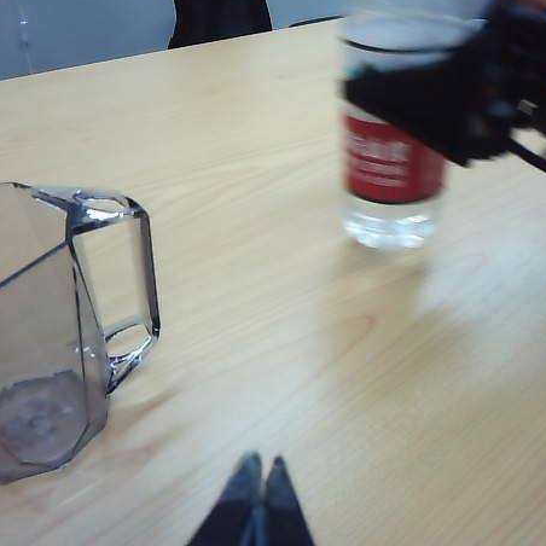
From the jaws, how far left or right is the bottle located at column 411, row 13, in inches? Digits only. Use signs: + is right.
+2.0
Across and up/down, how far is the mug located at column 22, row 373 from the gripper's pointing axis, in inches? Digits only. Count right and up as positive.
-3.8, -2.1
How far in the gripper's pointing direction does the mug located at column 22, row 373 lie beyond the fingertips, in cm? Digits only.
8.7
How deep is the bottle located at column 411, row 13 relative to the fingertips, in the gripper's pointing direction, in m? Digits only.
0.223
